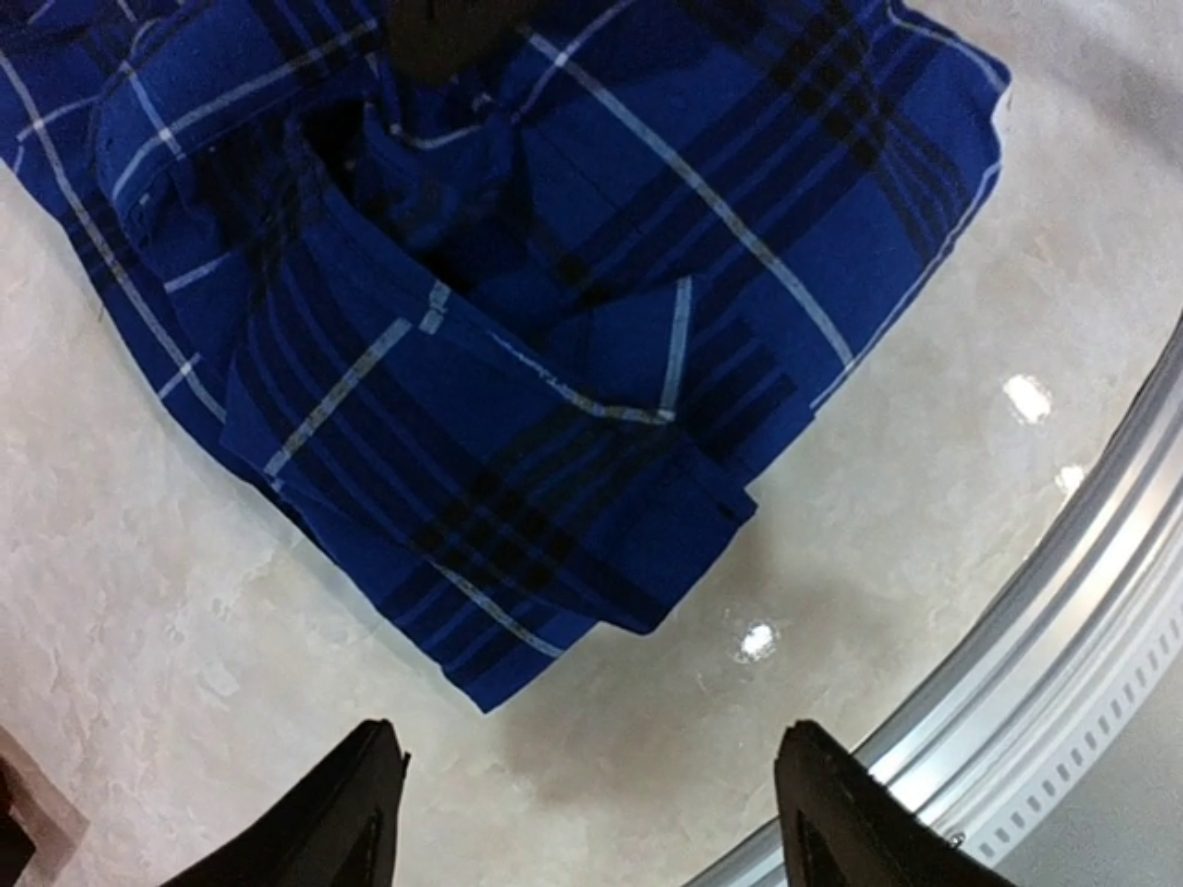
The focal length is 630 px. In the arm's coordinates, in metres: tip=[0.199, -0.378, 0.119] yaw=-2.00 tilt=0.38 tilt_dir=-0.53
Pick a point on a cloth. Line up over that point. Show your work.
Cloth: at (721, 161)
Spot straight below the gripper: (578, 618)
Offset right in the picture: about 0.037 m
Offset up in the picture: about 0.120 m
Picture right, in the arm's axes = (cos(yaw), sin(yaw)) = (cos(-2.00), sin(-2.00)) = (-0.416, -0.909)
Picture up, in the arm's axes = (-sin(yaw), cos(yaw)) = (0.909, -0.416)
Move = offset right * picture right + offset up * picture up = 0.037 * (-0.416, -0.909) + 0.120 * (0.909, -0.416) = (0.094, -0.084) m
New position = tip + move = (0.199, -0.378) + (0.094, -0.084) = (0.293, -0.462) m
Distance to move = sqrt(0.094^2 + (-0.084)^2) = 0.126 m
Lined up before moving (within 0.02 m)? 0.126 >= 0.02, so no
